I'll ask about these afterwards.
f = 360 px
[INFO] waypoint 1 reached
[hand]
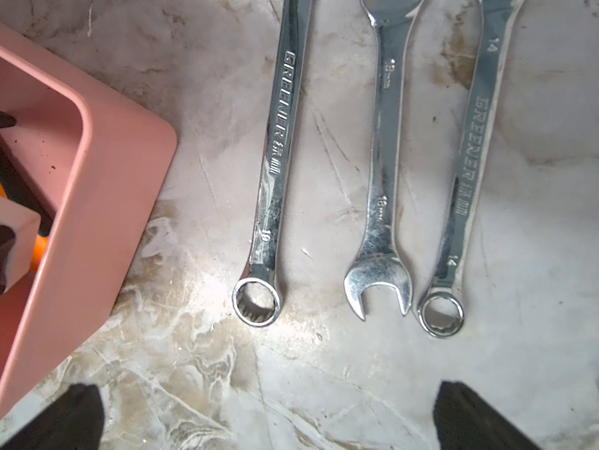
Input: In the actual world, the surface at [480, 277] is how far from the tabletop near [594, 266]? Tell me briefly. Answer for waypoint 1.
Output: It's about 2 inches.
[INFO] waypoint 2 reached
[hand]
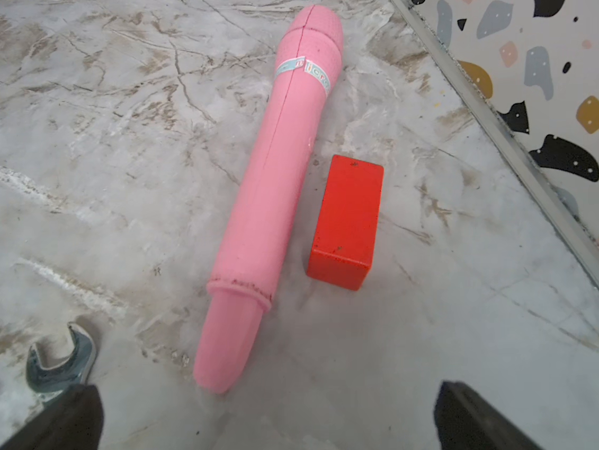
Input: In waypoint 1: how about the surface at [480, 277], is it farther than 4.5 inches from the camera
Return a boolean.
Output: True
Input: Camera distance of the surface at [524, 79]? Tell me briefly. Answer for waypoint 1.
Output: Depth: 7 inches.
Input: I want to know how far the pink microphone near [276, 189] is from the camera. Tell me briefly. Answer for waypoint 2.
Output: It's 7 inches away.
